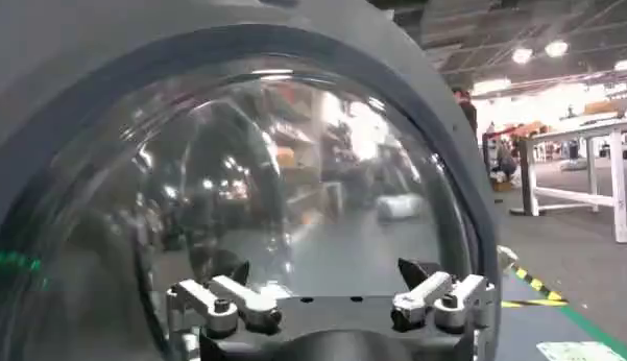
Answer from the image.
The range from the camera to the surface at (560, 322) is 132 cm.
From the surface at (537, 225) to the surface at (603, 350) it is 246 cm.
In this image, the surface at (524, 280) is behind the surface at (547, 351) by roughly 72 cm.
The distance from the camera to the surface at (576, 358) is 108 cm.
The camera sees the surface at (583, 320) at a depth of 132 cm.
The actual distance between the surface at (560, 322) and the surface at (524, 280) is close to 58 cm.
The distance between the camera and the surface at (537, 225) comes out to 326 cm.
